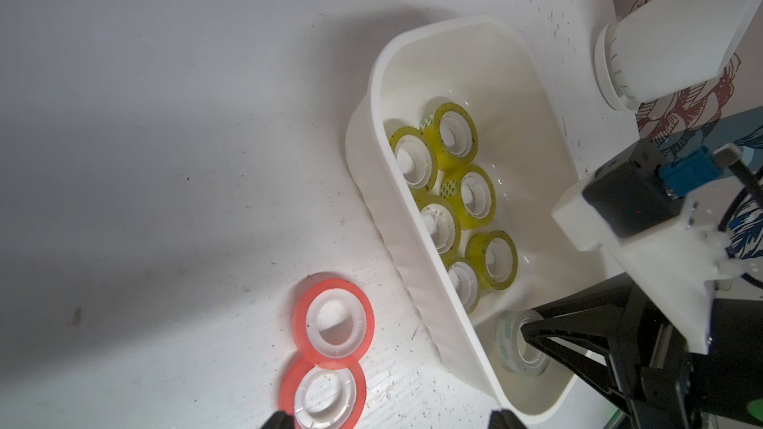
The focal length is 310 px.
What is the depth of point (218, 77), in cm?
17.6
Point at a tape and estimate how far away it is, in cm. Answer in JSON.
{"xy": [324, 426], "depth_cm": 18.7}
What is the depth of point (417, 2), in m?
0.262
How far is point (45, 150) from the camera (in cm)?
13.7
